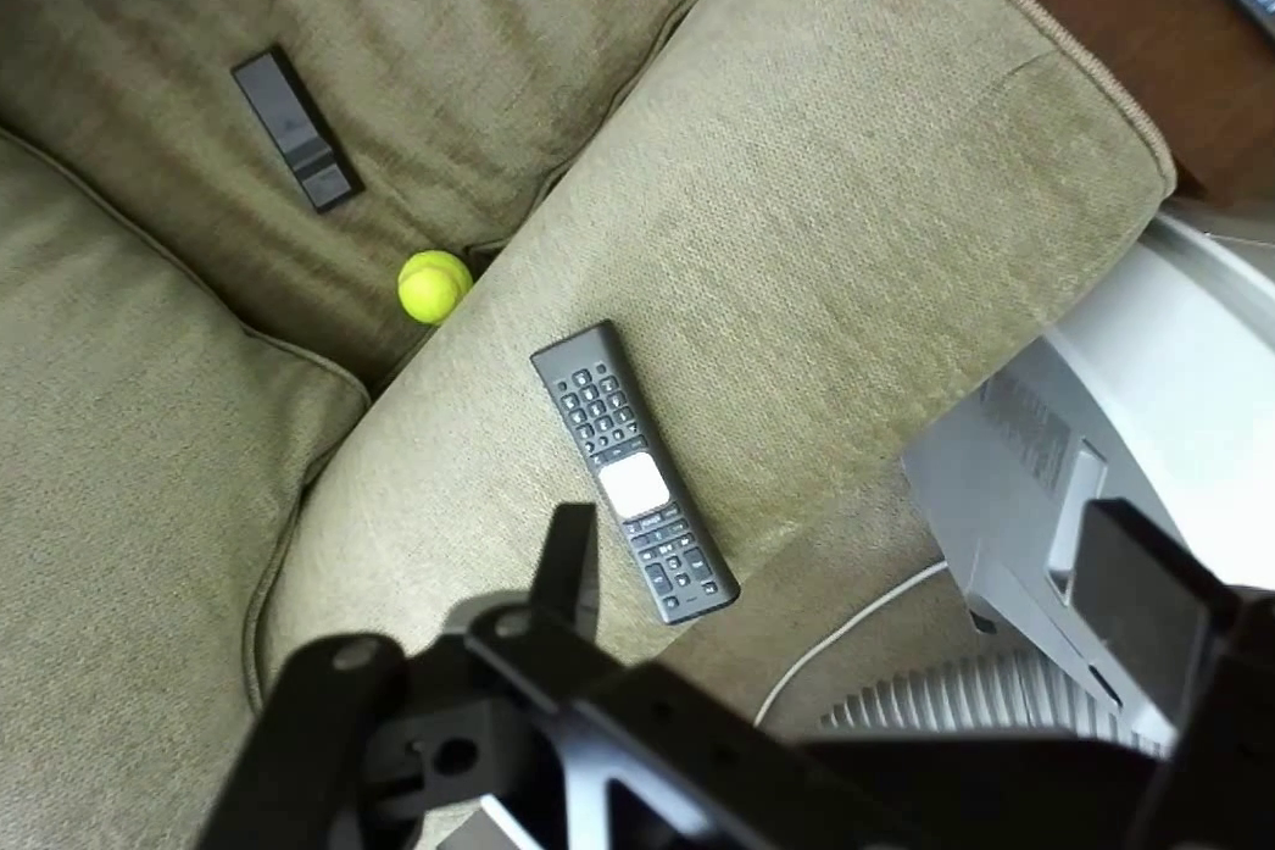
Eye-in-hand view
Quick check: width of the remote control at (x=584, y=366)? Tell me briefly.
The remote control at (x=584, y=366): about 4 cm.
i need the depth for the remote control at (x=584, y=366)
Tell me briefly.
I'd say 51 cm.
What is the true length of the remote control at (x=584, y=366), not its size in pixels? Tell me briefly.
I'd say 18 cm.
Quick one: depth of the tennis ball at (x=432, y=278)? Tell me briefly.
It's about 73 cm away.
